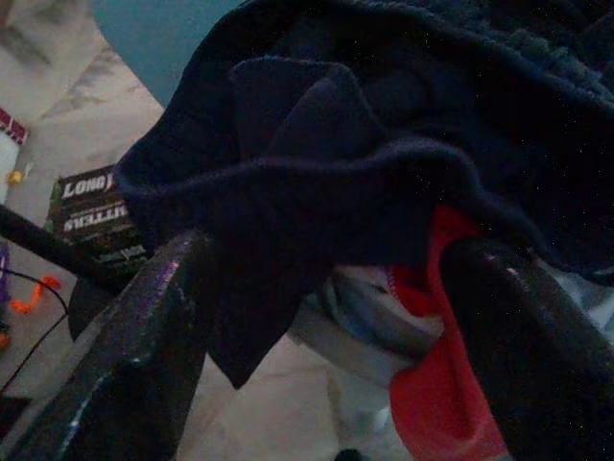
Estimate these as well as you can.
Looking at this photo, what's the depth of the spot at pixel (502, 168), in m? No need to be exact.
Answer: 0.10 meters
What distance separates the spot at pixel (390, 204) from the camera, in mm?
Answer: 101 millimeters
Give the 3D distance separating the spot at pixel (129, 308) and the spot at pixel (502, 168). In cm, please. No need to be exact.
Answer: 9 centimeters
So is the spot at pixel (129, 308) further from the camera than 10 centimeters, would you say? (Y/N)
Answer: N
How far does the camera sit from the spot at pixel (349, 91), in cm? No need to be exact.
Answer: 10 centimeters
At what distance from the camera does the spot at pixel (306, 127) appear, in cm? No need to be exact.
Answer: 10 centimeters
